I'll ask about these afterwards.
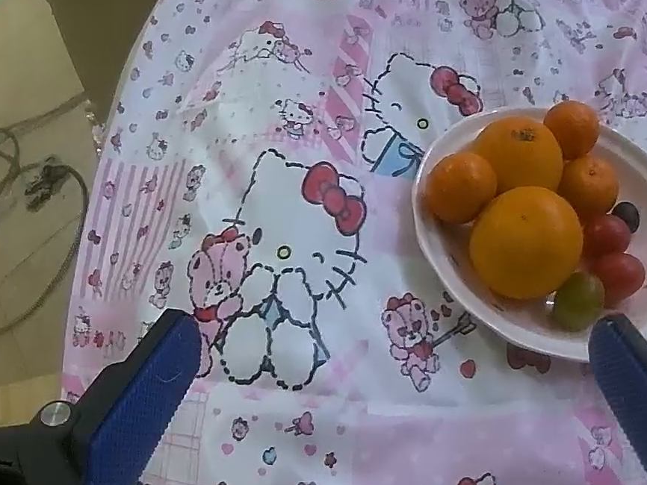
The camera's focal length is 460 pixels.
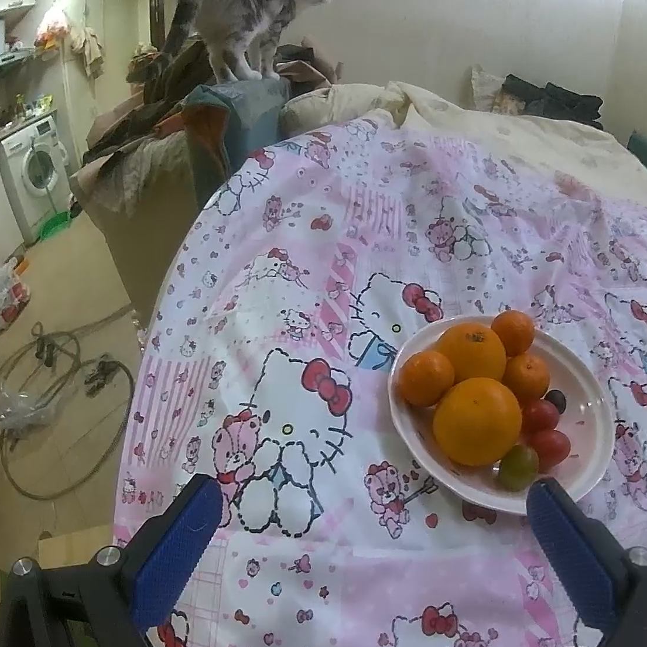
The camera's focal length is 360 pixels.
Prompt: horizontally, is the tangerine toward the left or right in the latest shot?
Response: right

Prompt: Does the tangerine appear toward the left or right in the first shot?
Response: right

